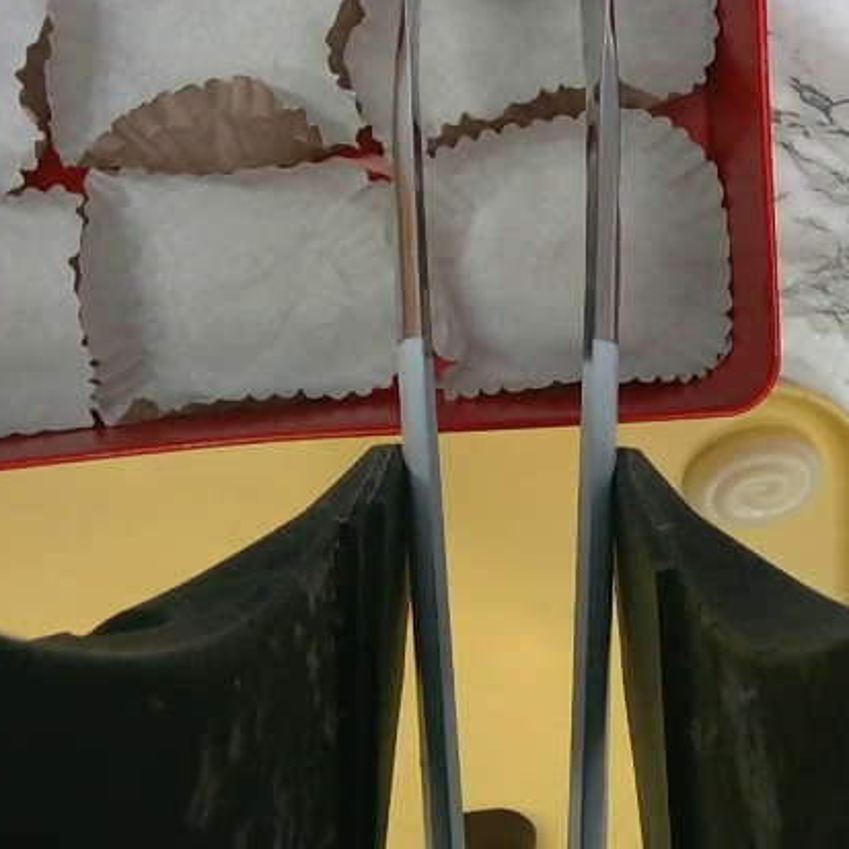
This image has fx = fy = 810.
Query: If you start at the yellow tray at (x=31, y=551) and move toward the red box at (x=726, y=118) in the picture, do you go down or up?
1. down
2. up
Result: 2
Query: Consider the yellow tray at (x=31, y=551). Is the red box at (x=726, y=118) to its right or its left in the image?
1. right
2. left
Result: 1
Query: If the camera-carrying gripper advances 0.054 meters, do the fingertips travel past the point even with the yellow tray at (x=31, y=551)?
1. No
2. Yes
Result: 2
